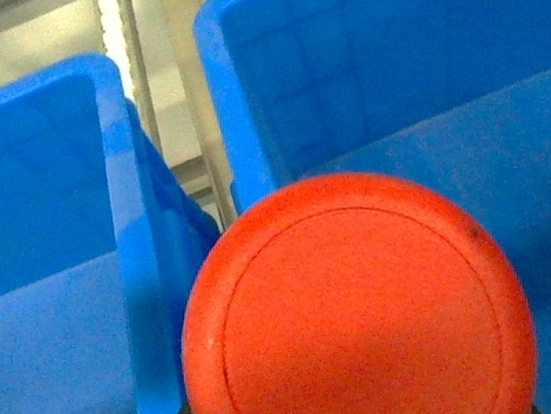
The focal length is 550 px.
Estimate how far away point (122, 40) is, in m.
0.648
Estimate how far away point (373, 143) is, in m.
0.405
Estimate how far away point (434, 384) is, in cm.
5.7
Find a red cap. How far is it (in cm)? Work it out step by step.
Pixel: (360, 345)
Edges: (184, 342), (533, 342)
Size in pixels = 533 - 184 = 349 px
Physical size ≈ 3.8 cm
Depth = focal length × physical size / size in pixels = 550 × 3.8 / 349 = 6.0 cm
